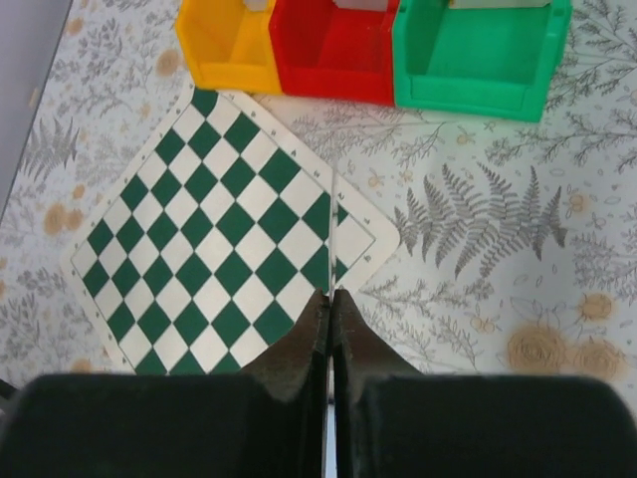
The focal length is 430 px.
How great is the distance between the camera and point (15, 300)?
0.61 meters

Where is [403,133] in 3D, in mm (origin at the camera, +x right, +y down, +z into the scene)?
(80, -99, 403)

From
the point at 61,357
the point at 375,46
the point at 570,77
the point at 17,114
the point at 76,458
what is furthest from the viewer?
the point at 17,114

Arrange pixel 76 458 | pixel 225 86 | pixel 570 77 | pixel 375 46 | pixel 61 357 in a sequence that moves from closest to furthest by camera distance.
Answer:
pixel 76 458, pixel 570 77, pixel 375 46, pixel 225 86, pixel 61 357

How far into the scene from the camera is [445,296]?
1.182 ft

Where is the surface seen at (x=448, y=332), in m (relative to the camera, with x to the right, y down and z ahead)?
(0.108, 0.078, 0.354)

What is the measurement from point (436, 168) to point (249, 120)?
8.61 inches

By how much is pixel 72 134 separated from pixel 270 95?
12.84 inches

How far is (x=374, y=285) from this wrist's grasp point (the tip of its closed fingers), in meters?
0.24

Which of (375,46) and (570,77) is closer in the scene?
(570,77)

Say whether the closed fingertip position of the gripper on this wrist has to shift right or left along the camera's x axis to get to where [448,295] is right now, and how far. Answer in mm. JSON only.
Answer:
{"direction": "right", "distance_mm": 105}

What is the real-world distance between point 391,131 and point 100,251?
390 millimetres

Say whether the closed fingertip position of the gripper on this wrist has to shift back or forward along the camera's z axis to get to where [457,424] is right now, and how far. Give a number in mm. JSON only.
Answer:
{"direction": "back", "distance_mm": 118}

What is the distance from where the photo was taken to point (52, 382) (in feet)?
0.11

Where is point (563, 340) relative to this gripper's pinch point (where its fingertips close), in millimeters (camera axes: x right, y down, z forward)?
(181, 57, 168)

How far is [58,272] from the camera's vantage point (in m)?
0.58

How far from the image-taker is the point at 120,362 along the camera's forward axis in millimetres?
501

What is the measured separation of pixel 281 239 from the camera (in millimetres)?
438

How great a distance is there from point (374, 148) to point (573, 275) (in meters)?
0.20

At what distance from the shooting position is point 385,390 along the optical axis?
33 millimetres

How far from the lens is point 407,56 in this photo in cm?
35.0

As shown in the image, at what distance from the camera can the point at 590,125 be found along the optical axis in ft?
1.10

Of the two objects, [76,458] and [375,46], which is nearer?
[76,458]

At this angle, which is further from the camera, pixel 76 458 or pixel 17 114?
pixel 17 114

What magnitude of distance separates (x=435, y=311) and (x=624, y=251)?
0.15 metres

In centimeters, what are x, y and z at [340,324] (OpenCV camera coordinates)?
(0.6, 2.1, 10.6)

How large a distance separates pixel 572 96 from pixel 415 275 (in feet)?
0.65
